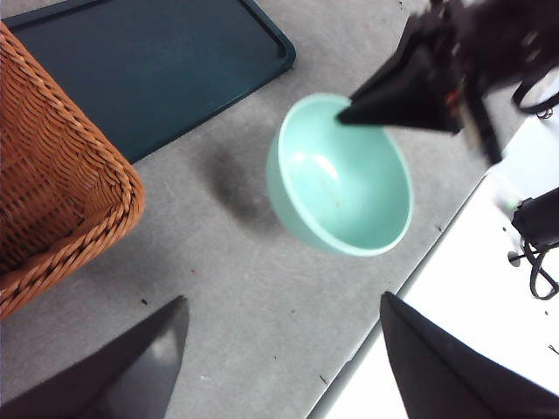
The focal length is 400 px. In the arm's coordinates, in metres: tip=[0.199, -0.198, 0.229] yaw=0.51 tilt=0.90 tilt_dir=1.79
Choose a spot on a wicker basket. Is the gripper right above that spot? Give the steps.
Wicker basket: pixel (72, 194)
Spot straight below the gripper: (196, 374)
Gap right in the image ≈ -0.106 m
Gap up in the image ≈ 0.119 m
Image right, in the arm's axes = (cos(yaw), sin(yaw)) = (cos(0.51), sin(0.51)) = (0.873, 0.488)
Image up, in the arm's axes = (-sin(yaw), cos(yaw)) = (-0.488, 0.873)
Move = gap right × image right + gap up × image up = -0.106 × (0.873, 0.488) + 0.119 × (-0.488, 0.873) = (-0.151, 0.052) m
Goal = tip + move = (0.199, -0.198) + (-0.151, 0.052) = (0.048, -0.146) m
Length of the move = √((-0.151)² + 0.052²) = 0.160 m
Lined up (within 0.02 m)? 0.160 ≥ 0.02, so no
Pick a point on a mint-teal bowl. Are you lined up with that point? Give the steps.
Mint-teal bowl: pixel (338, 179)
Spot straight below the gripper: (196, 374)
Gap right in the image ≈ 0.103 m
Gap up in the image ≈ 0.160 m
Image right, in the arm's axes = (cos(yaw), sin(yaw)) = (cos(0.51), sin(0.51)) = (0.873, 0.488)
Image up, in the arm's axes = (-sin(yaw), cos(yaw)) = (-0.488, 0.873)
Move = gap right × image right + gap up × image up = 0.103 × (0.873, 0.488) + 0.160 × (-0.488, 0.873) = (0.012, 0.190) m
Goal = tip + move = (0.199, -0.198) + (0.012, 0.190) = (0.211, -0.008) m
Length of the move = √(0.012² + 0.190²) = 0.190 m
Lined up (within 0.02 m)? 0.190 ≥ 0.02, so no
